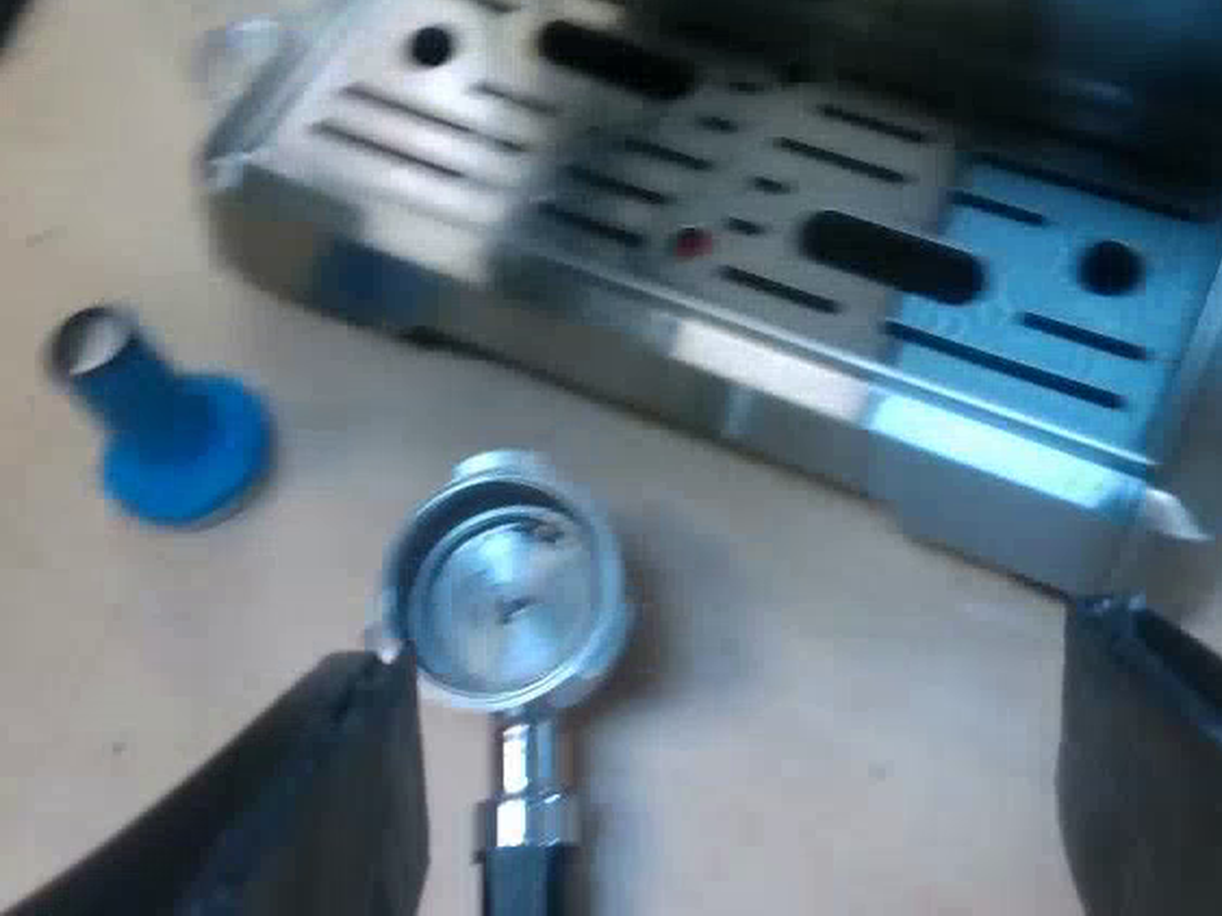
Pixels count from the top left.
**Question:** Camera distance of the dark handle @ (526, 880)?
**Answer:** 12.6 in

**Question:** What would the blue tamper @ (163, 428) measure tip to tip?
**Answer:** 2.9 in

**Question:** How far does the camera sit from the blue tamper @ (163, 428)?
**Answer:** 15.6 in

